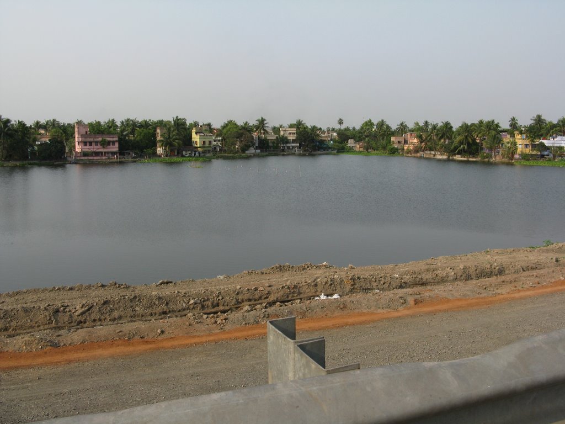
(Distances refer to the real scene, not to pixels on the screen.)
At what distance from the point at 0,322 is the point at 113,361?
132 inches

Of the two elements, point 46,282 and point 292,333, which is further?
point 46,282

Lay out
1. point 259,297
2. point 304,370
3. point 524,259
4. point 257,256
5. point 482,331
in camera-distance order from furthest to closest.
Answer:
point 257,256, point 524,259, point 259,297, point 482,331, point 304,370

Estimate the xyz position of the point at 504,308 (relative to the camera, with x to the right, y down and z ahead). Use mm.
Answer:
(4599, 1999, 10820)

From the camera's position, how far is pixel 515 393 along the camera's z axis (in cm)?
305

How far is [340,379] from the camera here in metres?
2.91

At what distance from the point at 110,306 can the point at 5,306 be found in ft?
8.70

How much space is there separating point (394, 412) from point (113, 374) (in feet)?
19.1

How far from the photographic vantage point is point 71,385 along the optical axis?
23.3ft

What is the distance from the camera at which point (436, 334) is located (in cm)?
916

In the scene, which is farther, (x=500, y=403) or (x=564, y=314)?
(x=564, y=314)

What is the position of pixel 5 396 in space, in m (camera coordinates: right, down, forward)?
(-3.54, 2.36, 6.66)

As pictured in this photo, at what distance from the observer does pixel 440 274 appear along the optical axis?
13.9 m

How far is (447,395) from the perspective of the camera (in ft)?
9.50

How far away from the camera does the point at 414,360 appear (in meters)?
7.81

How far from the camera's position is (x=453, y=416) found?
2.96m

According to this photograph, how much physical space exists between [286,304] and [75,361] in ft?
15.3

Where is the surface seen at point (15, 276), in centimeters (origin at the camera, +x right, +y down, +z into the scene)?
(-914, 222, 1786)

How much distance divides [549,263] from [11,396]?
1405cm

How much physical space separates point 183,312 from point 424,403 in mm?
8665

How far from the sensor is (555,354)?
10.7ft

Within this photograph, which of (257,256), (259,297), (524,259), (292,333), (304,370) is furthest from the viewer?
(257,256)

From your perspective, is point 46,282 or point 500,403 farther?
point 46,282
